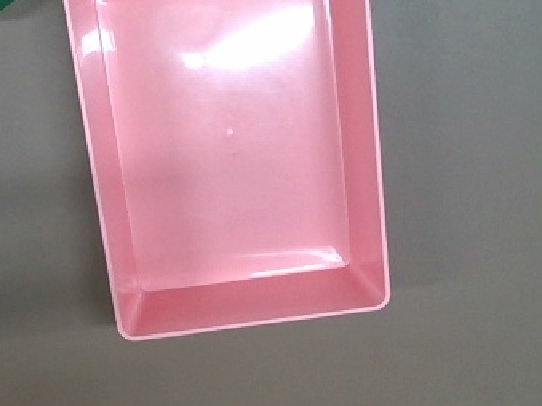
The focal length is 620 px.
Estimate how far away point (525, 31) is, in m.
0.587
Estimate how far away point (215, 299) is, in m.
0.601
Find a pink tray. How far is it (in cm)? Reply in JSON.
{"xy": [224, 51], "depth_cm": 58.8}
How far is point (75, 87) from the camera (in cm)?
59.3
